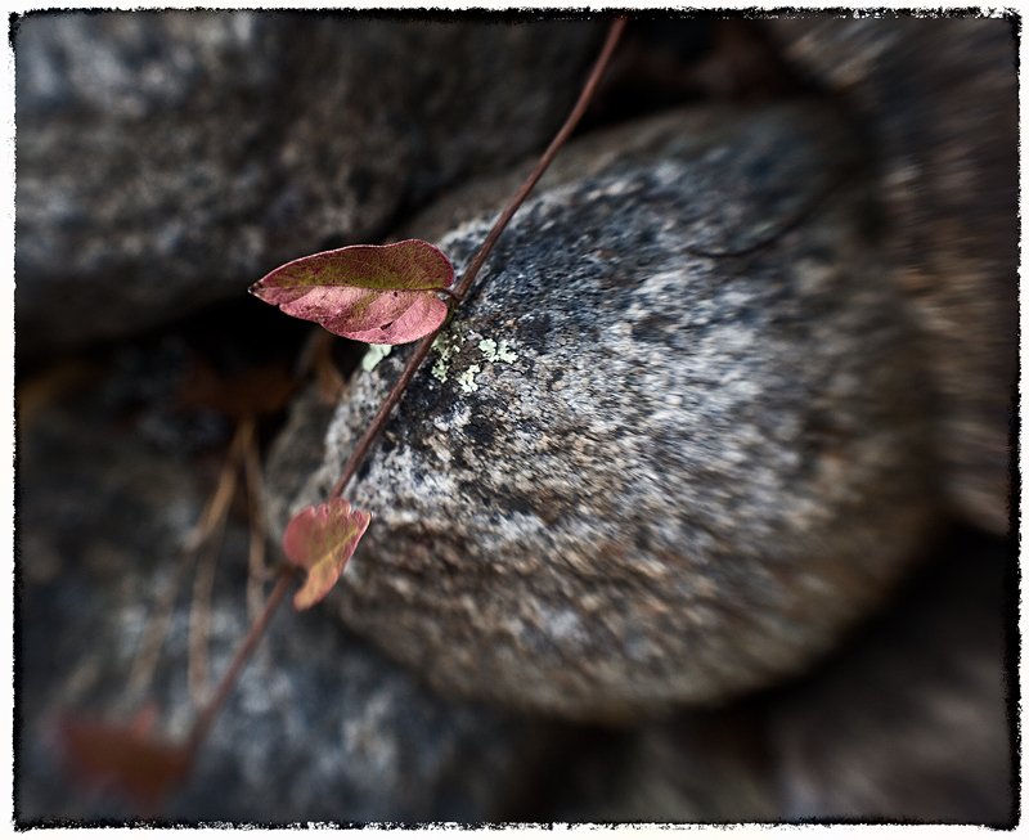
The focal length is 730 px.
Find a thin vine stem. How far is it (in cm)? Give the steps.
Location: (398, 387)
Edge pixels: (187, 753), (624, 22)
Span in pixels = sqrt((624 - 187)^2 + (753 - 22)^2) = 852 px
Physical span: about 17.2 cm
Depth = focal length * physical span / span in pixels = 730 * 17.2 / 852 = 14.7 cm
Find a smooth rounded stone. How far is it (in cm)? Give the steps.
Location: (643, 431)
Edge pixels: (417, 668), (865, 179)
Span in pixels = sqrt((865 - 417)^2 + (668 - 179)^2) = 663 px
Physical span: about 13.5 cm
Depth = focal length * physical span / span in pixels = 730 * 13.5 / 663 = 14.9 cm
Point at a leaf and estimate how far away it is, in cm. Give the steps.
Location: (365, 291)
Edge pixels: (250, 288), (453, 281)
Span in pixels = sqrt((453 - 250)^2 + (288 - 281)^2) = 203 px
Physical span: about 3.6 cm
Depth = focal length * physical span / span in pixels = 730 * 3.6 / 203 = 12.9 cm
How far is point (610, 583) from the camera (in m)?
0.153
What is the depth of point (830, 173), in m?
0.149
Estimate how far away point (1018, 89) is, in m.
0.132
